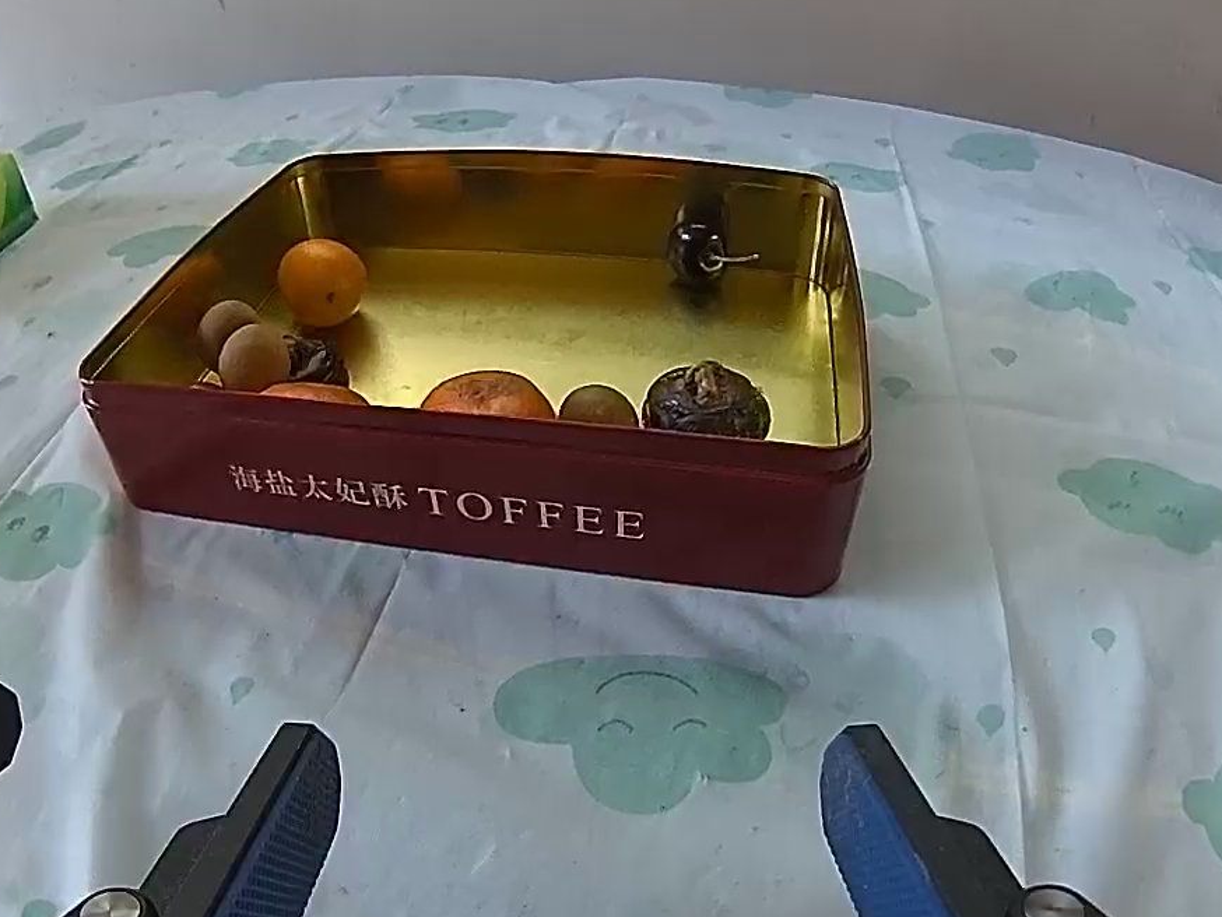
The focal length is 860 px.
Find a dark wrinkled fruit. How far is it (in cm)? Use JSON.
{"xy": [710, 401], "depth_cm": 25.2}
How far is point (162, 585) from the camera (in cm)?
23.9
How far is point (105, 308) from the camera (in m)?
0.36
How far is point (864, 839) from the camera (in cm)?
9.9
